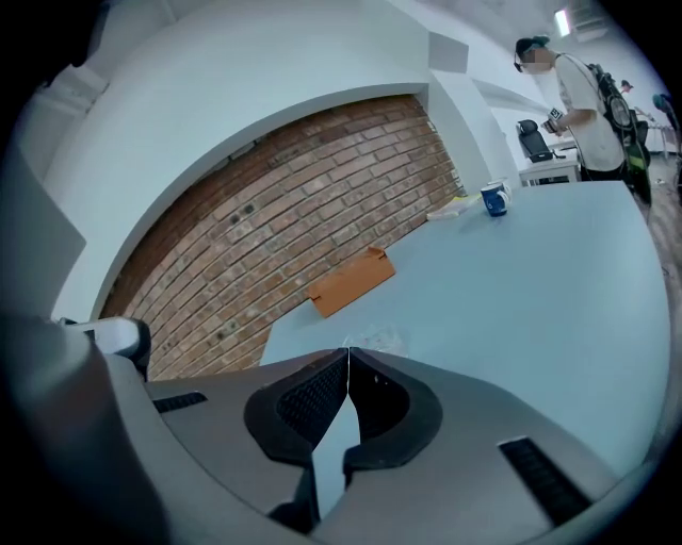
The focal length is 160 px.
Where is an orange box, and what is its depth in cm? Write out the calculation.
Pixel: (363, 273)
Edges: (315, 303), (387, 258)
Size in the image = √((387 - 315)² + (303 - 258)²) = 85 px
True size ≈ 23.4 cm
Distance = focal length × true size / size in the image = 160 × 23.4 / 85 = 44.0 cm
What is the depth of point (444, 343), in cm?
19.9
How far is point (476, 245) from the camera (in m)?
0.34
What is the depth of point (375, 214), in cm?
68.0
